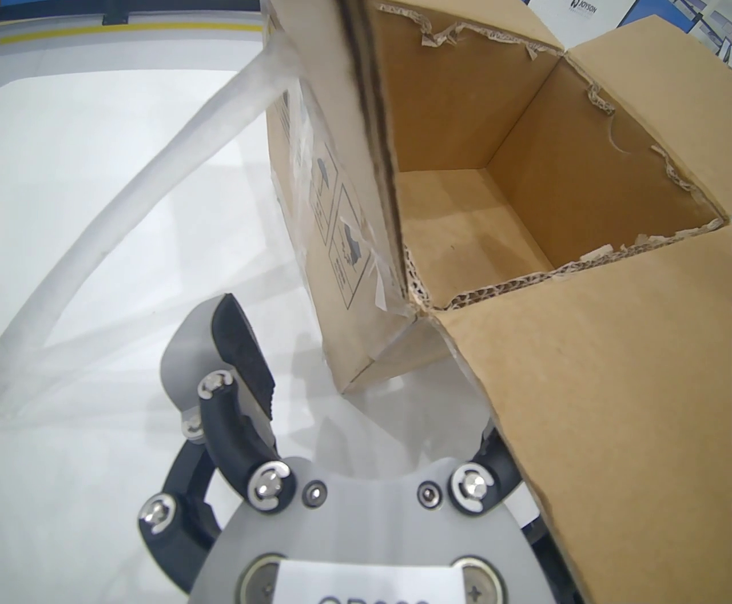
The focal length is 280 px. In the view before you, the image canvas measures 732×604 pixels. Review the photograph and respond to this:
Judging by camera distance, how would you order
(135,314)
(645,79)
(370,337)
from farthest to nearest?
1. (645,79)
2. (135,314)
3. (370,337)

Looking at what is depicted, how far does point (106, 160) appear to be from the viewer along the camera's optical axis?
255mm

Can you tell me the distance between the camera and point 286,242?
270 millimetres

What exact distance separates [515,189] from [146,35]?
2.16 meters

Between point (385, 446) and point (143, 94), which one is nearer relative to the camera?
point (385, 446)

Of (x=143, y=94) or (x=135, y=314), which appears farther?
(x=143, y=94)

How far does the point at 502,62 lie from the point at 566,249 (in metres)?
0.22

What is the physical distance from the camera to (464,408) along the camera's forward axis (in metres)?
0.24

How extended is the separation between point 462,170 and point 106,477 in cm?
48.3

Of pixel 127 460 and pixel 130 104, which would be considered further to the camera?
pixel 130 104

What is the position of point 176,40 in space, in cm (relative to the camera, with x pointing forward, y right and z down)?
(136.0, -107.7, -143.8)

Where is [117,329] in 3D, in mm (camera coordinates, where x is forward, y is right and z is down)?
(199, -195, 20)

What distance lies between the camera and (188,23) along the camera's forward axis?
1.45 m

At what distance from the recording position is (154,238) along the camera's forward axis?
0.24 meters

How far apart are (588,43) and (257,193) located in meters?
0.41

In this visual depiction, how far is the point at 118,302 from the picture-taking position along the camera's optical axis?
0.677 ft

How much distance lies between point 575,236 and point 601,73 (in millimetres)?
174

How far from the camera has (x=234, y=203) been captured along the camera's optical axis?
0.899 feet

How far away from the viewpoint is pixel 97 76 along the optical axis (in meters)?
0.30

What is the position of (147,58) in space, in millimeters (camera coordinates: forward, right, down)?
(1256, -1143, -1239)

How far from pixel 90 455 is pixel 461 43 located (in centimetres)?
44.7

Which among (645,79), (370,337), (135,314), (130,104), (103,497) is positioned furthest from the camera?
(130,104)

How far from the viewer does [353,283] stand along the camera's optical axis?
0.13 metres
